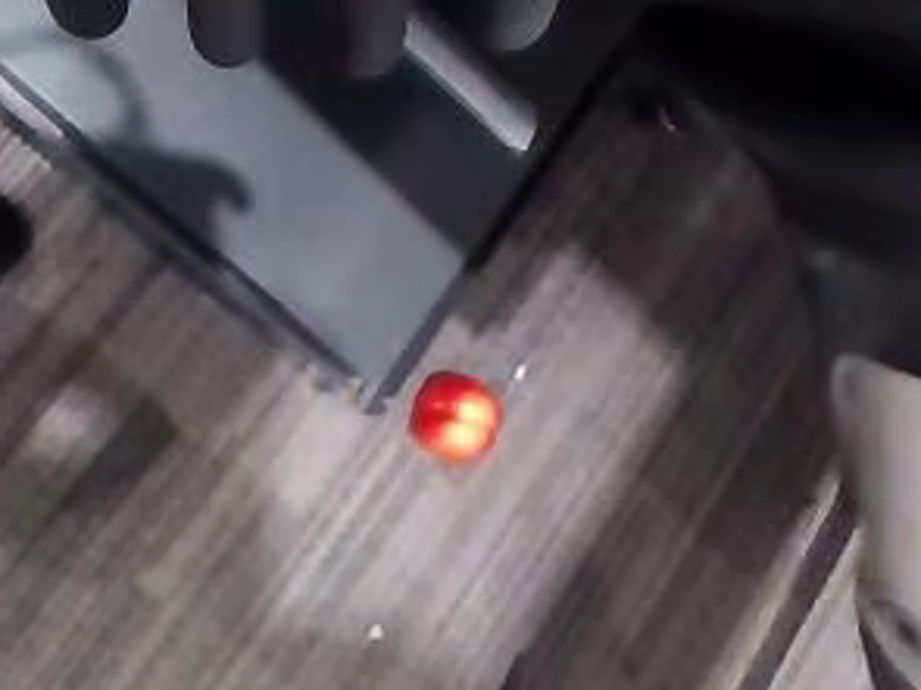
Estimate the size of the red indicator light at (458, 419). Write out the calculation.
True size ~ 5.8 cm
Opposite edges: (413, 397), (494, 437)
Size in pixels = sqrt((494 - 413)**2 + (437 - 397)**2) = 90 px
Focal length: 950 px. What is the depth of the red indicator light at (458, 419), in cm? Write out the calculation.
Distance = focal length * true size / size in pixels = 950 * 5.8 / 90 = 61.2 cm
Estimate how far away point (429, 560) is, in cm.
65.8
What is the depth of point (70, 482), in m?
0.57
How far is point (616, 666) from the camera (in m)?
0.71
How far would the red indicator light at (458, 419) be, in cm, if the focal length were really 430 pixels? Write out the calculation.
Distance = focal length * true size / size in pixels = 430 * 5.8 / 90 = 27.7 cm
